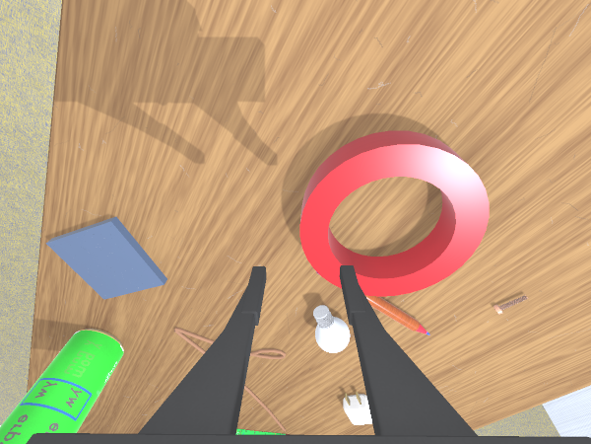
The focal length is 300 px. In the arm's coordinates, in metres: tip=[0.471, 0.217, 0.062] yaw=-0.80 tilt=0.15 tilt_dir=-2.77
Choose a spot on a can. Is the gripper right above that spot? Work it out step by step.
Can: pixel (55, 398)
Where the gripper would land: (307, 215)
Offset right in the picture ≈ -0.211 m
Offset up in the picture ≈ -0.156 m
Picture right, in the arm's axes = (cos(yaw), sin(yaw)) = (cos(-0.80), sin(-0.80)) = (0.697, -0.717)
Picture up, in the arm's axes = (-sin(yaw), cos(yaw)) = (0.717, 0.697)
Move = offset right · picture right + offset up · picture up = -0.211 · (0.697, -0.717) + (-0.156) · (0.717, 0.697) = (-0.259, 0.043) m
New position = tip + move = (0.471, 0.217) + (-0.259, 0.043) = (0.212, 0.260) m
Length of the move = √((-0.259)² + 0.043²) = 0.263 m
Lined up (within 0.02 m)? 0.263 ≥ 0.02, so no
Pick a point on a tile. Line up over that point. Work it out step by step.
Tile: pixel (108, 259)
Where the gripper would land: (307, 215)
Offset right in the picture ≈ -0.160 m
Offset up in the picture ≈ -0.054 m
Picture right, in the arm's axes = (cos(yaw), sin(yaw)) = (cos(-0.80), sin(-0.80)) = (0.697, -0.717)
Picture up, in the arm's axes = (-sin(yaw), cos(yaw)) = (0.717, 0.697)
Move = offset right · picture right + offset up · picture up = -0.160 · (0.697, -0.717) + (-0.054) · (0.717, 0.697) = (-0.150, 0.077) m
New position = tip + move = (0.471, 0.217) + (-0.150, 0.077) = (0.321, 0.294) m
Length of the move = √((-0.150)² + 0.077²) = 0.169 m
Lined up before the move (within 0.02 m)? 0.169 ≥ 0.02, so no
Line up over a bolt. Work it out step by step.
Bolt: pixel (508, 304)
Where the gripper would land: (307, 215)
Offset right in the picture ≈ 0.160 m
Offset up in the picture ≈ -0.092 m
Picture right, in the arm's axes = (cos(yaw), sin(yaw)) = (cos(-0.80), sin(-0.80)) = (0.697, -0.717)
Picture up, in the arm's axes = (-sin(yaw), cos(yaw)) = (0.717, 0.697)
Move = offset right · picture right + offset up · picture up = 0.160 · (0.697, -0.717) + (-0.092) · (0.717, 0.697) = (0.046, -0.179) m
New position = tip + move = (0.471, 0.217) + (0.046, -0.179) = (0.517, 0.038) m
Length of the move = √(0.046² + (-0.179)²) = 0.185 m
Lined up before the move (within 0.02 m)? 0.185 ≥ 0.02, so no
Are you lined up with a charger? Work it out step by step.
Charger: pixel (358, 408)
Where the gripper would land: (307, 215)
Offset right in the picture ≈ 0.057 m
Offset up in the picture ≈ -0.254 m
Picture right, in the arm's axes = (cos(yaw), sin(yaw)) = (cos(-0.80), sin(-0.80)) = (0.697, -0.717)
Picture up, in the arm's axes = (-sin(yaw), cos(yaw)) = (0.717, 0.697)
Move = offset right · picture right + offset up · picture up = 0.057 · (0.697, -0.717) + (-0.254) · (0.717, 0.697) = (-0.142, -0.218) m
New position = tip + move = (0.471, 0.217) + (-0.142, -0.218) = (0.329, -0.001) m
Length of the move = √((-0.142)² + (-0.218)²) = 0.260 m
Lined up (within 0.02 m)? 0.260 ≥ 0.02, so no
